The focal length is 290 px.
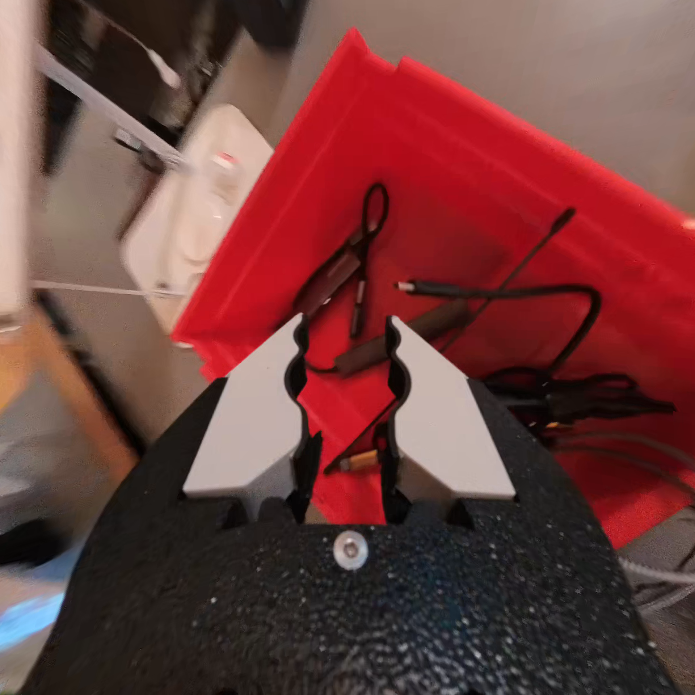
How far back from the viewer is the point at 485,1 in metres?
0.21

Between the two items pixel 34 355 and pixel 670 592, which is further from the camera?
pixel 34 355

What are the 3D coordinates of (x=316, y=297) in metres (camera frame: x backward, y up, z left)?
(-0.258, 0.045, 0.027)

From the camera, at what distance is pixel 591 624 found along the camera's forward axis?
4.4 cm

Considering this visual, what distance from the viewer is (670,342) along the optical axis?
0.17m

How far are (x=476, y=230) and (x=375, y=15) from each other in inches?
7.98

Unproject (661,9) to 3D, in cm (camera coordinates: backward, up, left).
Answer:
(-18.2, 21.1, -19.6)

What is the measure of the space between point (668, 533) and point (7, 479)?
2.257 ft

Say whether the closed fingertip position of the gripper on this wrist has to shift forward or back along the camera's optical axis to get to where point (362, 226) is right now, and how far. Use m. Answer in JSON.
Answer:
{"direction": "forward", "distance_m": 0.093}

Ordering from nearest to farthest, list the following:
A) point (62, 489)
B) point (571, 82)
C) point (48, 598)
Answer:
point (571, 82) < point (48, 598) < point (62, 489)

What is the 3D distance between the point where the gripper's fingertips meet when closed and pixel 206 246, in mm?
234

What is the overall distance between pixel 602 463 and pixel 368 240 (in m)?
0.23

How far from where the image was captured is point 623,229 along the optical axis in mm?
128

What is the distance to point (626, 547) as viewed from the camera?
20.9 cm

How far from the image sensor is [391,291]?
251 mm

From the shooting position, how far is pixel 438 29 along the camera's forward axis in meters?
0.23

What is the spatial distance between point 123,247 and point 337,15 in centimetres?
33.9

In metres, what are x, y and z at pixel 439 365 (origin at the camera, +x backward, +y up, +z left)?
(-0.100, -0.006, -0.032)

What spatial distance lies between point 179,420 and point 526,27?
12.92 inches

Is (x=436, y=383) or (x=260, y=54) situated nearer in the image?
(x=436, y=383)

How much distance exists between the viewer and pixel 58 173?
1.328ft

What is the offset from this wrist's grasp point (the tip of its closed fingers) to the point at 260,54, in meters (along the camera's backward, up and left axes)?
(-0.132, 0.271, 0.085)

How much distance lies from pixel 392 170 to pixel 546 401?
20.2 centimetres

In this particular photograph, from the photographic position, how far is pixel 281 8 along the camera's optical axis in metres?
0.24

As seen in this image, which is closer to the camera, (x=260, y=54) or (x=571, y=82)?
(x=571, y=82)

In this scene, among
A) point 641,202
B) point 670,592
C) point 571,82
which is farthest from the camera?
point 571,82

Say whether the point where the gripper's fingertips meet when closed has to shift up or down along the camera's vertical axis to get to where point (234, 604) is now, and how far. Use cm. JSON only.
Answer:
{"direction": "down", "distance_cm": 5.4}
